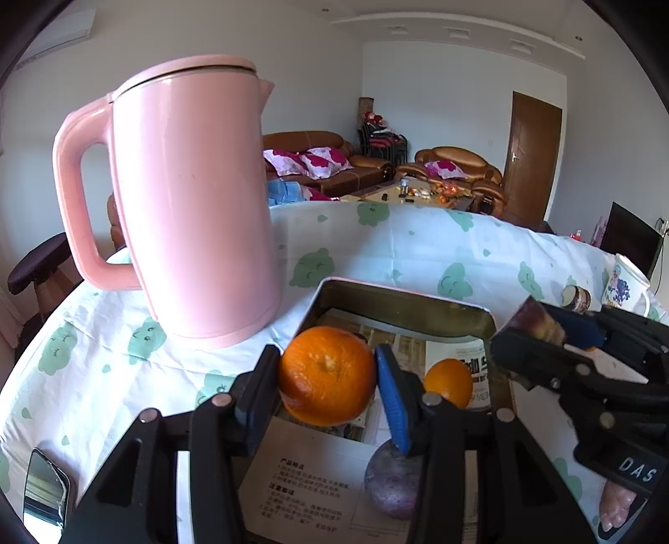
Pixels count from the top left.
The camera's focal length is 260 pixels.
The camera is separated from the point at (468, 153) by 2.95 meters.
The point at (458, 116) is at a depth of 2.94 meters.
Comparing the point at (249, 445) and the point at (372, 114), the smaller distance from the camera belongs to the point at (249, 445).
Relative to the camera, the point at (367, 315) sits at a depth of 0.23 meters.
